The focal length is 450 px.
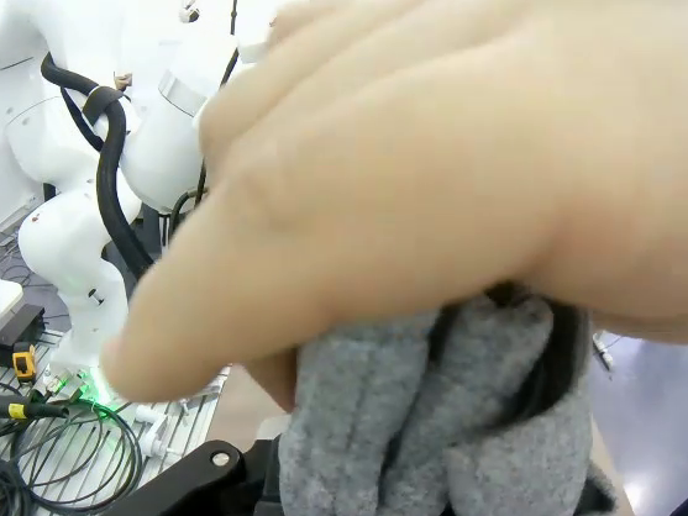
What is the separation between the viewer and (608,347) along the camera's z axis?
2.257 metres

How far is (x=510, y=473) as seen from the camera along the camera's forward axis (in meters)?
0.064

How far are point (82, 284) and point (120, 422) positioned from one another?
25.6 centimetres

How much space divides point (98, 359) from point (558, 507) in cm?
77.2

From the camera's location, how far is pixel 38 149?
0.525m

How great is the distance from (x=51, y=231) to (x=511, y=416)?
0.619m

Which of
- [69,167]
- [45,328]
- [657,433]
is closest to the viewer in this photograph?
[69,167]

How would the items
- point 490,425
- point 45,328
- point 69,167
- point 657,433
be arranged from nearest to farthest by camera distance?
1. point 490,425
2. point 69,167
3. point 45,328
4. point 657,433

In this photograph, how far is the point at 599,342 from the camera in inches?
90.39

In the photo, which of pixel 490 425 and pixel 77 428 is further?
pixel 77 428

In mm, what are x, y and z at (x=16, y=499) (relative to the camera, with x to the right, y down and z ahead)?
(-500, 368, 476)

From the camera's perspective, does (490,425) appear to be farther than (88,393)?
No

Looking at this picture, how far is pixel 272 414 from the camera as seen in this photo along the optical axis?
0.584m

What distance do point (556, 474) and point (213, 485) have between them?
0.066m

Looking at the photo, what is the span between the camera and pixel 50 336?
2.706ft

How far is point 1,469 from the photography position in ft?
1.654

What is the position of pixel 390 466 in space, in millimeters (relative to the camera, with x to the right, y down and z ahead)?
(8, 36, 71)

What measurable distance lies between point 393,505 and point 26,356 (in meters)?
0.896

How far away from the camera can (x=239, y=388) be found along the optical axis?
0.621 meters

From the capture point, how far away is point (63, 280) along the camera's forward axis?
564 millimetres

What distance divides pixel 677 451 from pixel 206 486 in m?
2.329

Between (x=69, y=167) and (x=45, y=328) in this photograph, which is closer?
(x=69, y=167)

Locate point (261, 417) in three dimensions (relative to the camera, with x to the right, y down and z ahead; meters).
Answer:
(-0.113, 0.218, 0.576)
